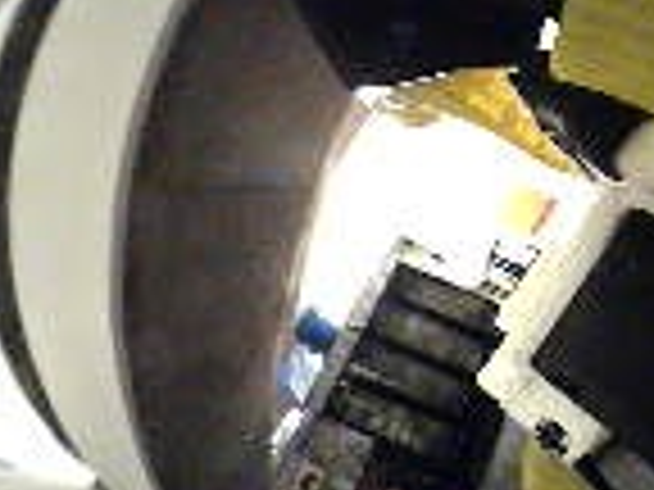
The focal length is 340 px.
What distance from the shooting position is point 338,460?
125.96 inches

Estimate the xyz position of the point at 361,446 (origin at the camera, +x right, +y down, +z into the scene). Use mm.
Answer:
(272, 2045, 3145)

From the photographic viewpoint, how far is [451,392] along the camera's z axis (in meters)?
3.060

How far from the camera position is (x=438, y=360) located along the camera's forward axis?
128.27 inches

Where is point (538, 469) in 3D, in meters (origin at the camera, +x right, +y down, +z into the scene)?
(0.454, 0.486, 0.555)

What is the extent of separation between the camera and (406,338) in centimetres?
343.3

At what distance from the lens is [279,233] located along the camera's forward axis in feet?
8.141

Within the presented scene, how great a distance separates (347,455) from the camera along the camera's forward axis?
3.178 meters

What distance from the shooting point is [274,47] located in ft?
5.556

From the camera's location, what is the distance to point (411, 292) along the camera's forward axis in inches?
142.19

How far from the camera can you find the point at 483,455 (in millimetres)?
2608
